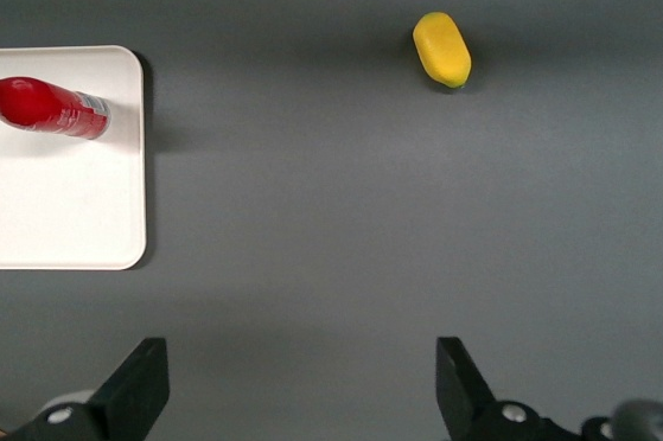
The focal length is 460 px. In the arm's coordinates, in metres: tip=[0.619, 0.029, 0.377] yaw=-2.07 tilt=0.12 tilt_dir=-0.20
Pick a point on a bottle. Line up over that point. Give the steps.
Bottle: pixel (36, 104)
Where the gripper would land: (332, 230)
Error right in the picture ≈ -0.271 m
Error up in the picture ≈ 0.135 m
Picture right, in the arm's axes = (cos(yaw), sin(yaw)) = (cos(-2.07), sin(-2.07)) = (-0.479, -0.878)
Picture up, in the arm's axes = (-sin(yaw), cos(yaw)) = (0.878, -0.479)
Move = error right · picture right + error up · picture up = -0.271 · (-0.479, -0.878) + 0.135 · (0.878, -0.479) = (0.248, 0.173) m
Goal = tip + move = (0.619, 0.029) + (0.248, 0.173) = (0.867, 0.202) m
Length of the move = √(0.248² + 0.173²) = 0.302 m
Lined up already (within 0.02 m)? 0.302 ≥ 0.02, so no
